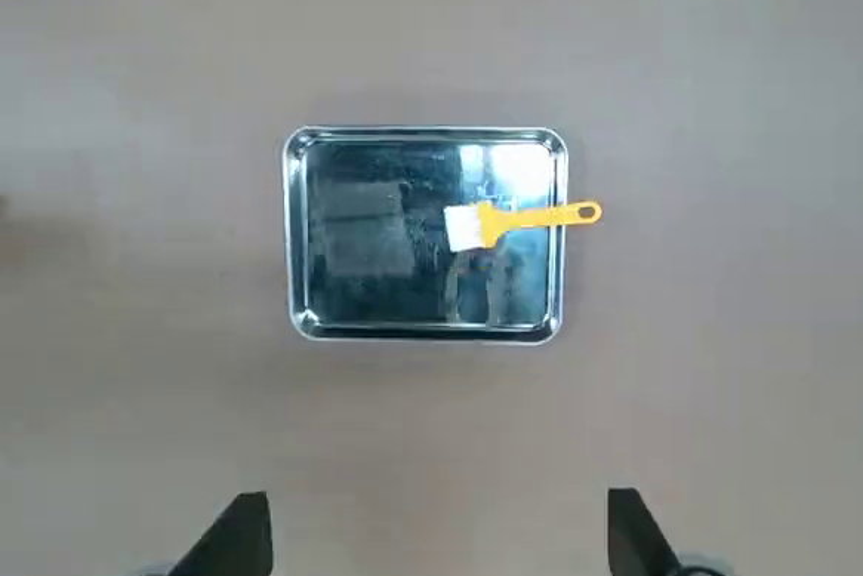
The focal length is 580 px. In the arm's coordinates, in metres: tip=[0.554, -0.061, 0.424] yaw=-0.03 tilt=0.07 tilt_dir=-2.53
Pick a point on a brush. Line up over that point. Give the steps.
Brush: at (478, 224)
Spot straight below the gripper: (491, 281)
Error right in the image ≈ -0.011 m
Error up in the image ≈ 0.057 m
Image right, in the arm's axes = (cos(yaw), sin(yaw)) = (cos(-0.03), sin(-0.03)) = (1.000, -0.030)
Image up, in the arm's axes = (-sin(yaw), cos(yaw)) = (0.030, 1.000)
Move = error right × image right + error up × image up = -0.011 × (1.000, -0.030) + 0.057 × (0.030, 1.000) = (-0.009, 0.057) m
Target = tip + move = (0.554, -0.061) + (-0.009, 0.057) = (0.545, -0.004) m
Length of the move = √((-0.009)² + 0.057²) = 0.058 m
Lined up already (within 0.02 m)? 0.058 ≥ 0.02, so no
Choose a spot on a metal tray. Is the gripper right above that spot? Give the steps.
Metal tray: at (376, 274)
Spot straight below the gripper: (491, 281)
Error right in the image ≈ -0.114 m
Error up in the image ≈ 0.008 m
Image right, in the arm's axes = (cos(yaw), sin(yaw)) = (cos(-0.03), sin(-0.03)) = (1.000, -0.030)
Image up, in the arm's axes = (-sin(yaw), cos(yaw)) = (0.030, 1.000)
Move = error right × image right + error up × image up = -0.114 × (1.000, -0.030) + 0.008 × (0.030, 1.000) = (-0.114, 0.011) m
Target = tip + move = (0.554, -0.061) + (-0.114, 0.011) = (0.440, -0.050) m
Length of the move = √((-0.114)² + 0.011²) = 0.115 m
Lined up (within 0.02 m)? 0.115 ≥ 0.02, so no
